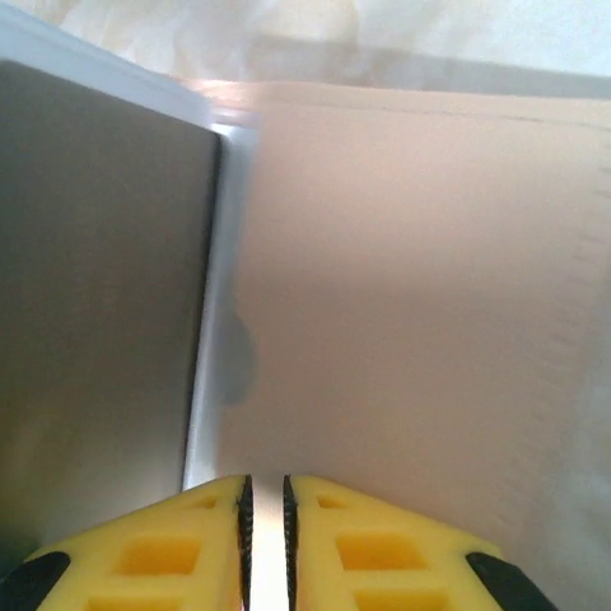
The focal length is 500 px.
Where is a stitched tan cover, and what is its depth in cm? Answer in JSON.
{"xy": [434, 238], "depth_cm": 8.6}
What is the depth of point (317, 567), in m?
0.061
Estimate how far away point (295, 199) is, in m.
0.106
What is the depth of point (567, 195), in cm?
7.2
